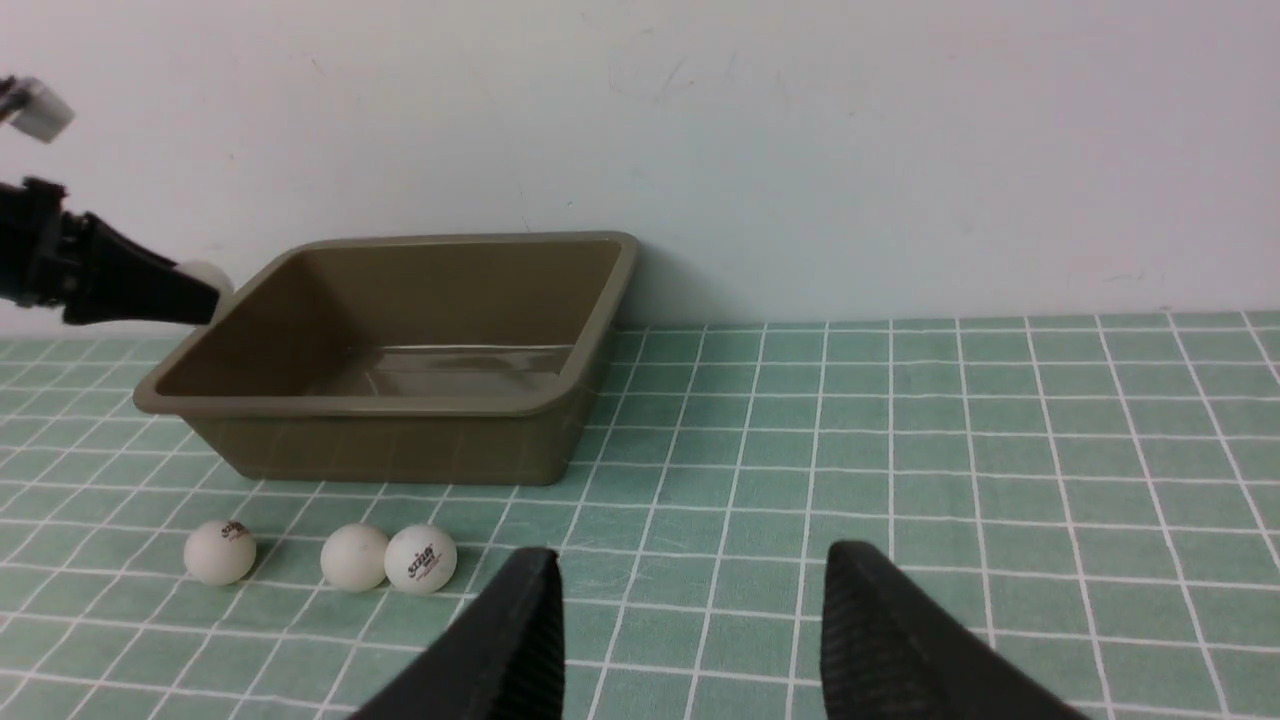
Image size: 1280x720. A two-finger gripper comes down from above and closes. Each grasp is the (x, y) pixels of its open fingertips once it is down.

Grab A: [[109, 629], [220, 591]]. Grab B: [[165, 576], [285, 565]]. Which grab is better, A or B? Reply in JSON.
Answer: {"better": "B", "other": "finger_hits_object"}

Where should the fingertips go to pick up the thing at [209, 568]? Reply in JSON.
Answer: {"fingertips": [[174, 584], [279, 551]]}

